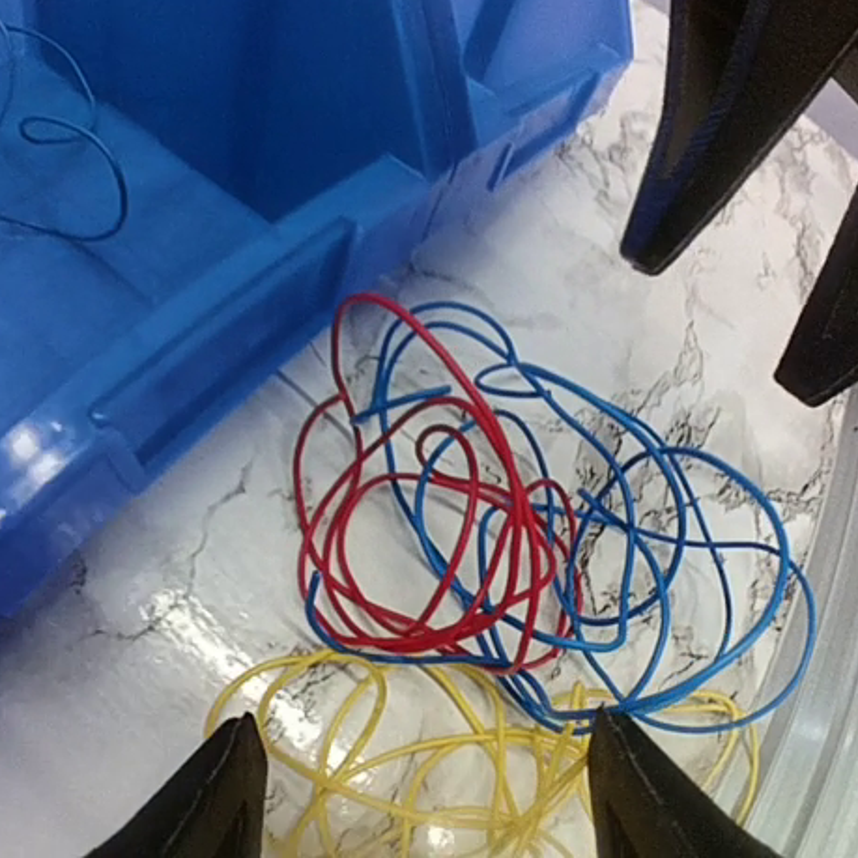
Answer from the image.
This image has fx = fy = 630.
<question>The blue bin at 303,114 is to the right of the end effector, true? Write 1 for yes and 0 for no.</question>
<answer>0</answer>
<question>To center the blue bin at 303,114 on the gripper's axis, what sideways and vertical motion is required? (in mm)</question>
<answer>34 mm to the left, 98 mm up.</answer>
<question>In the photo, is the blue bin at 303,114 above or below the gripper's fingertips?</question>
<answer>Above.</answer>
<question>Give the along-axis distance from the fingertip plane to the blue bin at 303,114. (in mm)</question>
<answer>About 121 mm.</answer>
